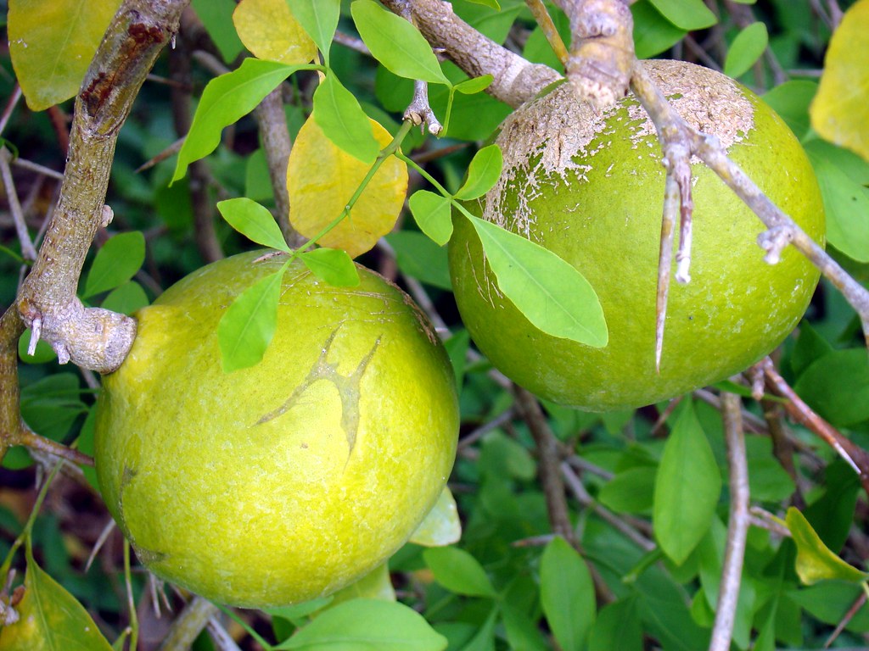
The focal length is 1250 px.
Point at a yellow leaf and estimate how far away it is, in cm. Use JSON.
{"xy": [337, 186], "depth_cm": 31.5}
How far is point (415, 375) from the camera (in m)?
0.304
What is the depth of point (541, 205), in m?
0.292
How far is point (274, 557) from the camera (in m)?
0.291
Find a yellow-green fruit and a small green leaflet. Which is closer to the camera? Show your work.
Yellow-green fruit: pixel (621, 236), depth ≈ 28.1 cm
Small green leaflet: pixel (685, 488), depth ≈ 36.8 cm
Depths: 28.1 < 36.8
Answer: yellow-green fruit
